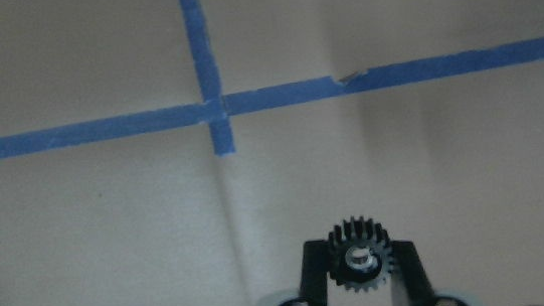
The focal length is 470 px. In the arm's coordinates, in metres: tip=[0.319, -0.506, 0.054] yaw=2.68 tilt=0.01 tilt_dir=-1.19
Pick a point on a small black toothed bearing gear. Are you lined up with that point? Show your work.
Small black toothed bearing gear: pixel (359, 256)
Going straight down, the gripper lands at: (358, 270)
Error right in the image ≈ 0.000 m
Error up in the image ≈ 0.010 m
Image right, in the arm's axes = (cos(yaw), sin(yaw)) = (cos(2.68), sin(2.68)) = (-0.895, 0.445)
Image up, in the arm's axes = (-sin(yaw), cos(yaw)) = (-0.445, -0.895)
Move = error right * image right + error up * image up = 0.000 * (-0.895, 0.445) + 0.010 * (-0.445, -0.895) = (-0.004, -0.009) m
Goal = tip + move = (0.319, -0.506) + (-0.004, -0.009) = (0.315, -0.515) m
Distance to move = sqrt((-0.004)^2 + (-0.009)^2) = 0.010 m
Lined up (within 0.02 m)? 0.010 < 0.02, so yes
